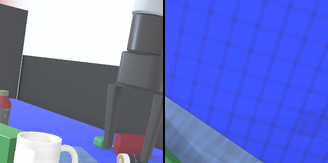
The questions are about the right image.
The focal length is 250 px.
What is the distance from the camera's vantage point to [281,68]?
0.18m

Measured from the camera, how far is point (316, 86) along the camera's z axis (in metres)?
0.18

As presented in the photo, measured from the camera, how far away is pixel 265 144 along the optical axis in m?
0.19

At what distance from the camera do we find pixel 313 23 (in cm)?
17.0

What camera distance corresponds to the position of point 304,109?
0.18m

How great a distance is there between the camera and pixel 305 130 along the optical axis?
0.19m
